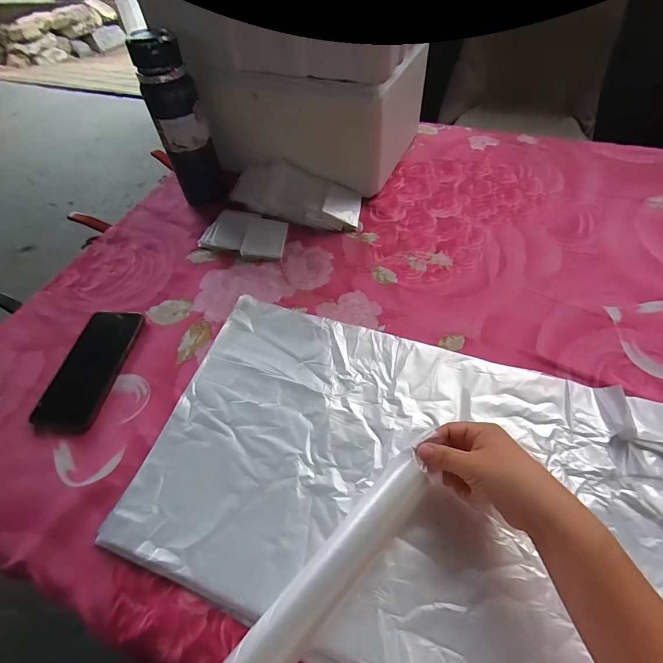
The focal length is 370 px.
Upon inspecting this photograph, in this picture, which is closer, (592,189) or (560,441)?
(560,441)

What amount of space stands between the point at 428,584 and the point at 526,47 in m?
1.450

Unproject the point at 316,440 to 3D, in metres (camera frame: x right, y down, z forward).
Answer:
(-0.016, 0.116, 0.389)

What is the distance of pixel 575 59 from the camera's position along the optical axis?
3.577ft

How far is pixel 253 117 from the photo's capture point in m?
0.601

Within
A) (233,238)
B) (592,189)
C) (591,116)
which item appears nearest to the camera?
(233,238)

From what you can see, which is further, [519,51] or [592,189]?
[519,51]

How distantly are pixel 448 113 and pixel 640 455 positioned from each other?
4.075 ft

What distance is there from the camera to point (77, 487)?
376mm

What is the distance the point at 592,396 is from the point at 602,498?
10.7 cm

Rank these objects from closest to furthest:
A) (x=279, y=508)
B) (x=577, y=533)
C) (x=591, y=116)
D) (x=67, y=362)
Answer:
(x=577, y=533), (x=279, y=508), (x=67, y=362), (x=591, y=116)

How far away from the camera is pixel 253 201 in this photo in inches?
24.04

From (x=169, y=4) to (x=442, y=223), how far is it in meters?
0.500

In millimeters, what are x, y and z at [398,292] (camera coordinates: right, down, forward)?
(95, -55, 516)

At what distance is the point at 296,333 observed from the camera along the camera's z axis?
46.9 centimetres

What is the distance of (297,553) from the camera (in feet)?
1.081

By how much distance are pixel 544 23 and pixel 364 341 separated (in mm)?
1241

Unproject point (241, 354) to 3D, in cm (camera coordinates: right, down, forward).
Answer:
(-11.2, 2.9, 45.5)

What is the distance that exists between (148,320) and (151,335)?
0.029 metres

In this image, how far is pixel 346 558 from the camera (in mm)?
302

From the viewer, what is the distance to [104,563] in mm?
343

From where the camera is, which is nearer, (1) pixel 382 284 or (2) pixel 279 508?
(2) pixel 279 508

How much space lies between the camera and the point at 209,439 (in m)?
0.396
